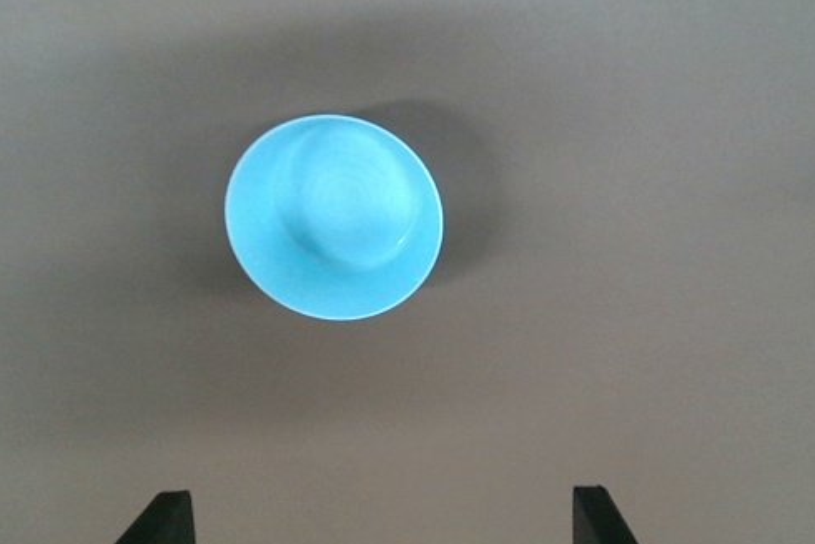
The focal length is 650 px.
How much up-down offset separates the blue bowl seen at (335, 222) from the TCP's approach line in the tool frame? up by 5.9 cm
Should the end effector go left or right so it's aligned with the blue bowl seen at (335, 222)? left
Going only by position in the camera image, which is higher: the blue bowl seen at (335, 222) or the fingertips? the blue bowl seen at (335, 222)
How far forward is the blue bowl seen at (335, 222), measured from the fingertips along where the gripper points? 24.3 cm
